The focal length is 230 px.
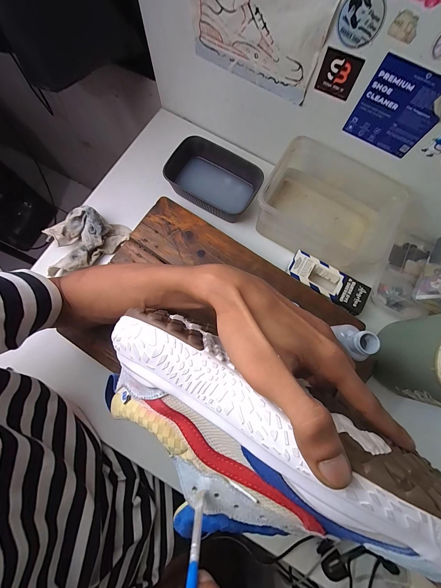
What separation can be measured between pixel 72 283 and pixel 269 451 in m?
0.269

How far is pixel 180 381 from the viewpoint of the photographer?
0.556 feet

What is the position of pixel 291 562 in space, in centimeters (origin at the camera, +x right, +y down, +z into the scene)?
(10.6, 40.1, 35.1)

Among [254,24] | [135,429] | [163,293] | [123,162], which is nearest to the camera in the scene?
[163,293]

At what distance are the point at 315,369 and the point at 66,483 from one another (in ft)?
1.070

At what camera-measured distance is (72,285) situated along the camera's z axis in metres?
0.278

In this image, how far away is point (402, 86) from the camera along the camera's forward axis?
289 millimetres

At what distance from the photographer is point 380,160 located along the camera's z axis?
1.246 feet

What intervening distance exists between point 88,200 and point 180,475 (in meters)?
0.497

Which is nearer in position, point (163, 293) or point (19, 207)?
point (163, 293)

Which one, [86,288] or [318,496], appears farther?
[86,288]

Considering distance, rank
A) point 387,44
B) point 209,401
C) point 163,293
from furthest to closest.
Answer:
1. point 387,44
2. point 163,293
3. point 209,401

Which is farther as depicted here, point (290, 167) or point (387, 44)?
point (290, 167)

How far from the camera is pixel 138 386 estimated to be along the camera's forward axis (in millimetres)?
194

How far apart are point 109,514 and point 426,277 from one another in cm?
62.2

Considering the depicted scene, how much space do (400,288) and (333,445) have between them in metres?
0.419

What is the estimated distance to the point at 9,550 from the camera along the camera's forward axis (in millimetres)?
216

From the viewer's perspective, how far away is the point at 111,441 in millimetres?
380

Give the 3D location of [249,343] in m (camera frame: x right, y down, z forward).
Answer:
(0.018, 0.031, 0.147)

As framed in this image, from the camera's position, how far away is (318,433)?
0.360ft

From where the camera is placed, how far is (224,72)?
1.263 feet

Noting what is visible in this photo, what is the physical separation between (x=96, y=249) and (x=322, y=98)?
17.07 inches

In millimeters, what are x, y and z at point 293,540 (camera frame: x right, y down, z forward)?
(108, 364, 347)
